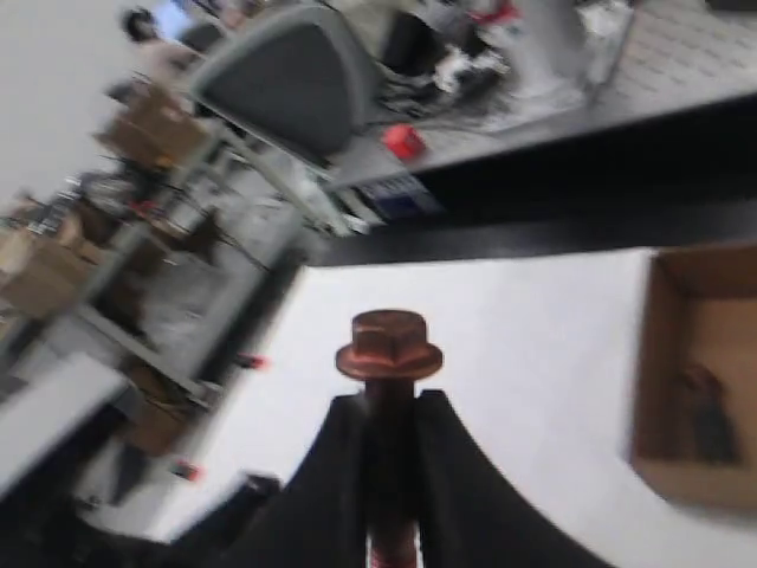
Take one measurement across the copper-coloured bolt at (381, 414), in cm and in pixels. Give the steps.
Actual size ≈ 3.7 cm
Edges: (367, 522), (395, 311)
Size in pixels = √((395 − 367)² + (522 − 311)²) = 213 px
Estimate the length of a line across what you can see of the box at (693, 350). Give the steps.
Actual size ≈ 16.0 cm
Edges: (693, 249), (693, 503)
Size in pixels = 503 − 249 = 254 px
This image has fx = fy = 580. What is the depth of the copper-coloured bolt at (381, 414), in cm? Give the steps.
Depth = focal length × actual size / size in pixels = 580 × 3.7 / 213 = 10.1 cm
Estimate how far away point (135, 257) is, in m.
2.554
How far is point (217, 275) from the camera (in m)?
2.511
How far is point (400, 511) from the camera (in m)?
0.101
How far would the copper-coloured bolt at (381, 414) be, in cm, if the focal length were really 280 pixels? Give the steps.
Depth = focal length × actual size / size in pixels = 280 × 3.7 / 213 = 4.9 cm
